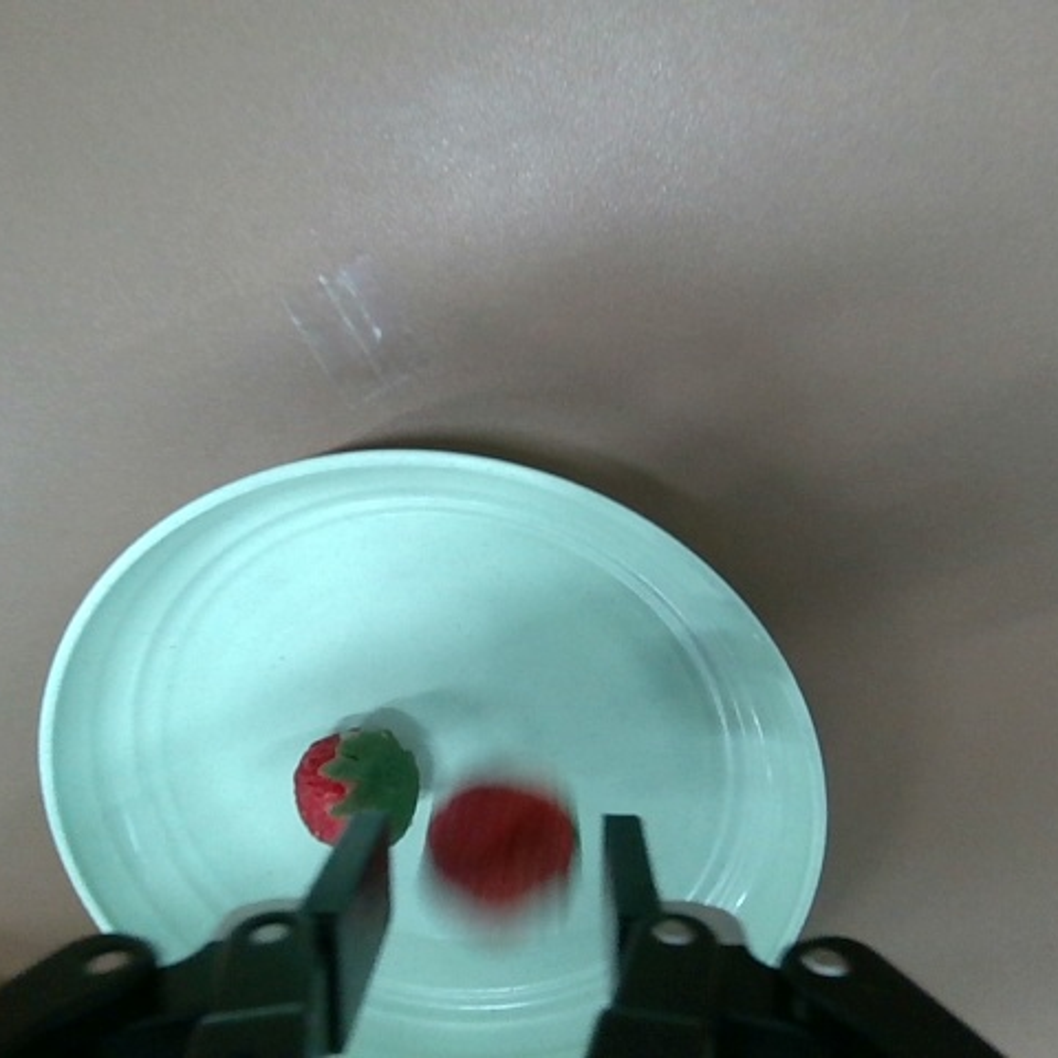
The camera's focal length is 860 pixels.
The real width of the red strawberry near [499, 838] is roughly 3.0 cm.
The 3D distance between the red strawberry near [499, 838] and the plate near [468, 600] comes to 5.7 cm.
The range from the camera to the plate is 21.3 cm.
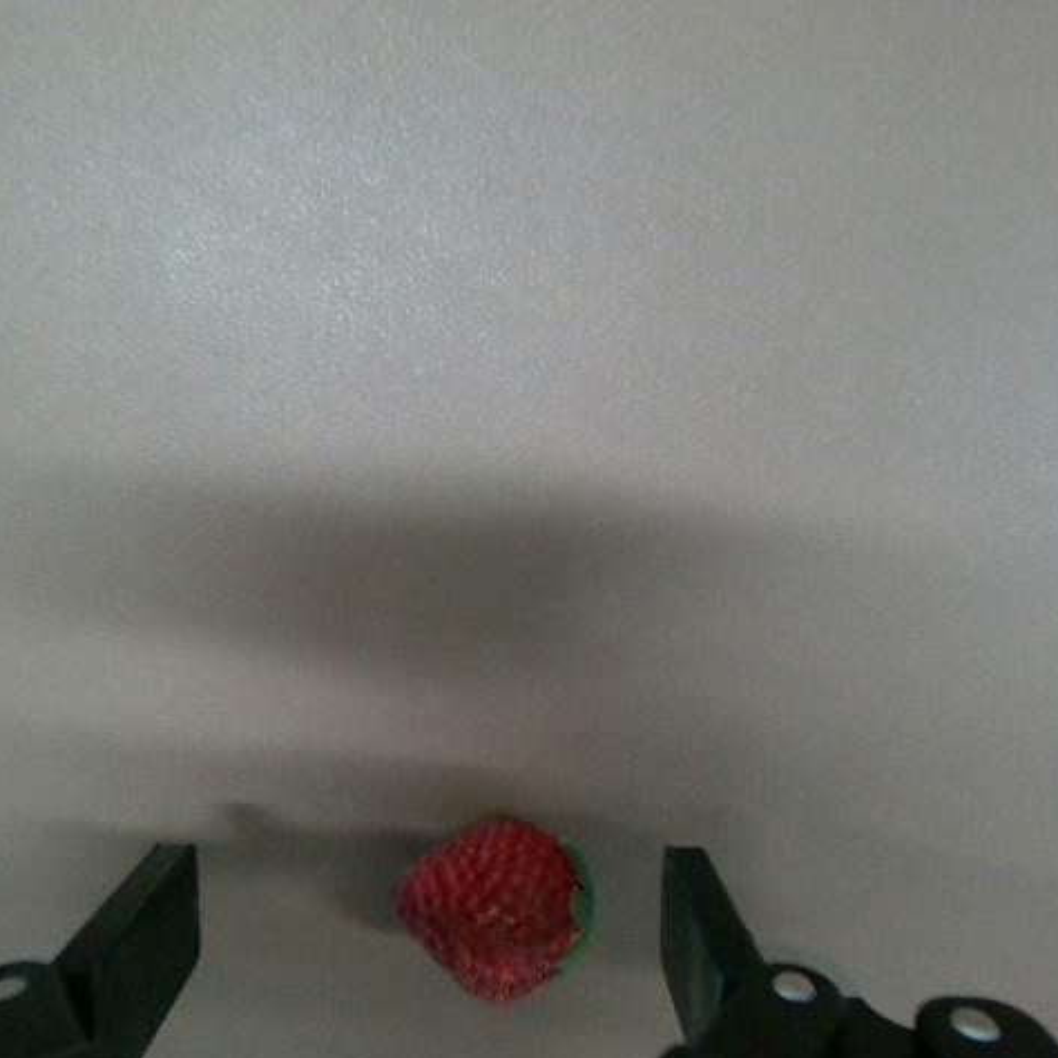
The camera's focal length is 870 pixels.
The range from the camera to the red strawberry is 15.5 cm.
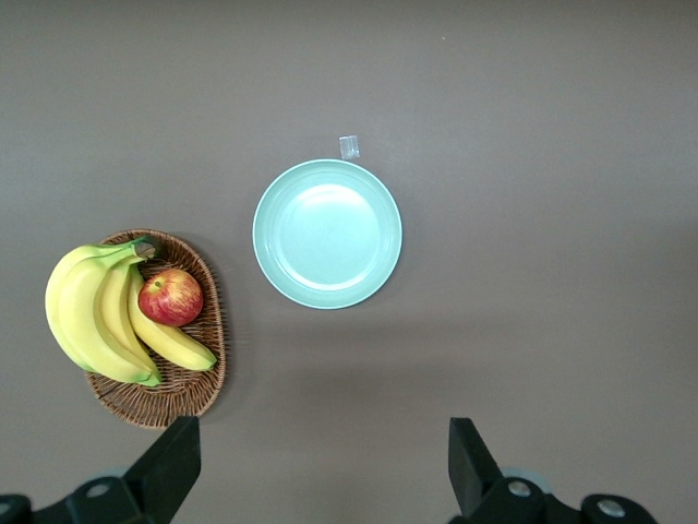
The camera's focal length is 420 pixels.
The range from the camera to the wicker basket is 60.4 cm.
